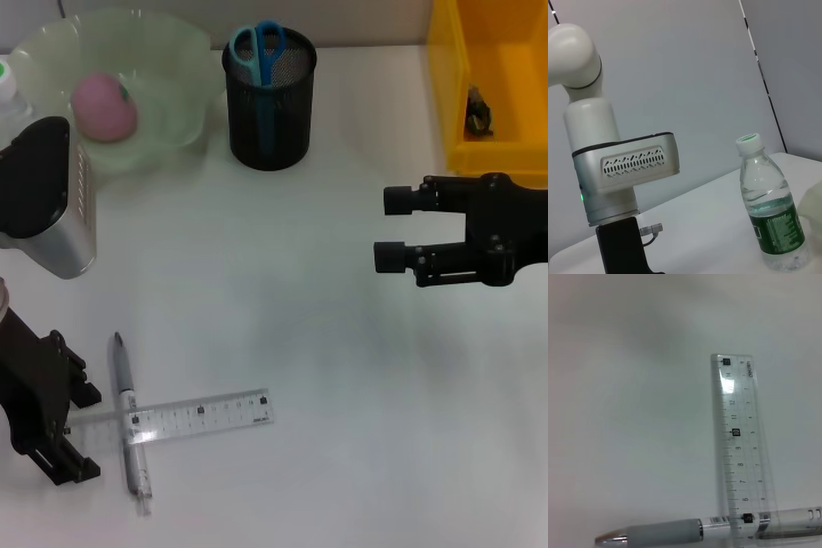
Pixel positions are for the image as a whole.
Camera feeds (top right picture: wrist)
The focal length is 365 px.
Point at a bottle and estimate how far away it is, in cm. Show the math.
Pixel: (772, 212)
Edge pixels: (747, 136), (791, 270)
Apparent span = √((791 - 747)² + (270 - 136)²) = 141 px
Physical span ≈ 17.8 cm
Distance from the camera = focal length × physical span / apparent span = 365 × 17.8 / 141 = 46.1 cm
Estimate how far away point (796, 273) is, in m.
0.46
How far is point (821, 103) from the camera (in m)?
0.71
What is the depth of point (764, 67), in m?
0.86
